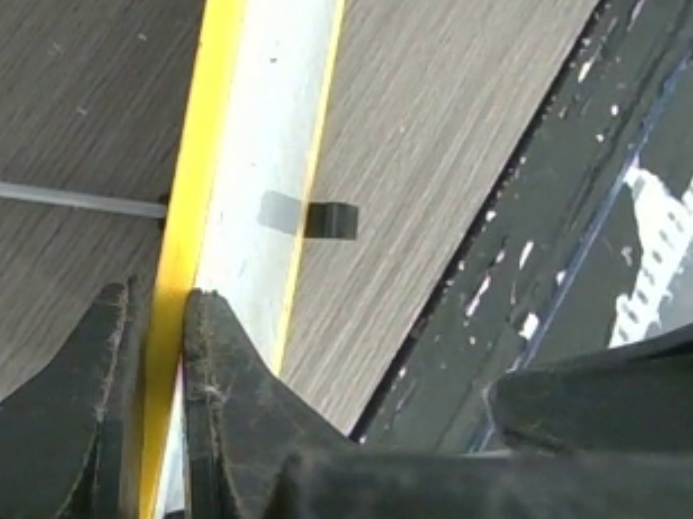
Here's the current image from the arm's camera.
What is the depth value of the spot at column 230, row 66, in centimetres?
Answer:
14.3 centimetres
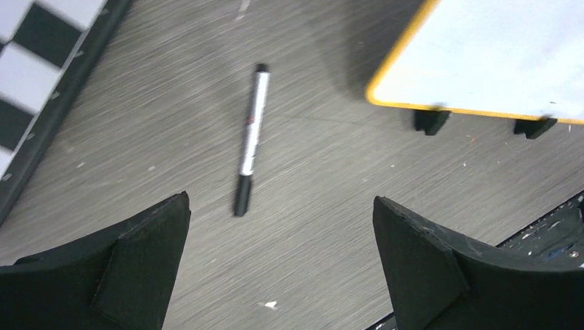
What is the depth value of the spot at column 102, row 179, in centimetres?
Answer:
26.8 centimetres
